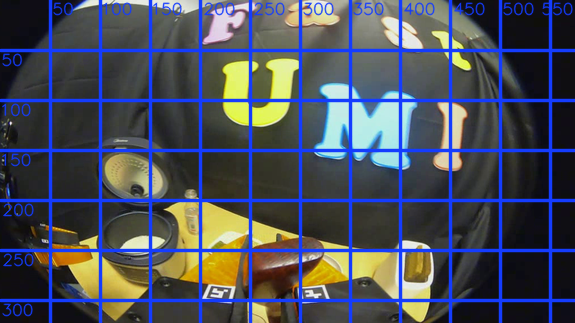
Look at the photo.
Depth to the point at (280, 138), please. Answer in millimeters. 661 mm
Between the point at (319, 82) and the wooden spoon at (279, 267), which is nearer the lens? The wooden spoon at (279, 267)
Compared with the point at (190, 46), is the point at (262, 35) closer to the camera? Yes
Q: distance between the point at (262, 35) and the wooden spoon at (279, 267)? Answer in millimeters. 895 mm
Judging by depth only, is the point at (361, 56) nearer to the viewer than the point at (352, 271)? No
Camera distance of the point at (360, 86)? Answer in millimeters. 555 mm
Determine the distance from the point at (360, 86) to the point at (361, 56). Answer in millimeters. 149 mm
